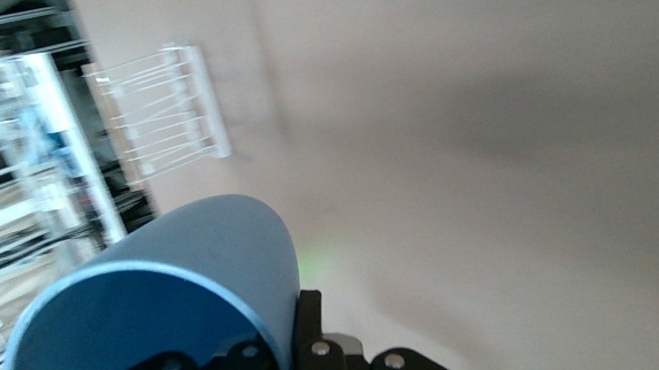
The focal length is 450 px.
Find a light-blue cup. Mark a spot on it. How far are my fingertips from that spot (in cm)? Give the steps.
Where the fingertips would meet: pixel (295, 313), depth ≈ 16.4 cm
Light-blue cup: pixel (202, 280), depth ≈ 11.8 cm
Ahead = object depth - fingertip depth = 11.8 - 16.4 = -4.6 cm
Right of the fingertips ≈ -2.2 cm
Down from the fingertips ≈ -2.5 cm
Straight-line distance = √(ahead² + right² + down²) = √((-4.6)² + (-2.2)² + (-2.5)²) = 5.7 cm
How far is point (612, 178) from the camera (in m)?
0.36
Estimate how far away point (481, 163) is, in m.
0.45
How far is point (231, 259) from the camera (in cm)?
13.4
